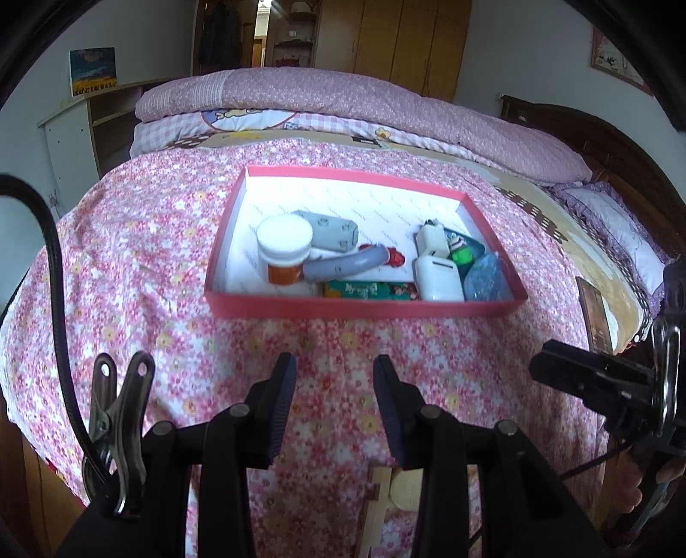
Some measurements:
[request] Guess how far the white-capped orange bottle at pixel (284, 253) is from the lens.
[reply] around 177 millimeters
[request] Say which is more distant from the camera: the white case at pixel (437, 279) or the red tray at pixel (365, 307).
[reply] the white case
[request] The red tray at pixel (365, 307) is how far from the white-capped orange bottle at pixel (284, 253)?
[reply] around 67 millimeters
[request] Depth of the spot at (391, 372) from the viewer?
[reply] around 102 millimeters
[request] From the viewpoint of this shot, is the spot at (353, 384) under 300 millimeters away? True or false?
[reply] true
[request] Which one's nearer, the spot at (475, 109) or the grey block at pixel (332, 230)?
[reply] the grey block at pixel (332, 230)
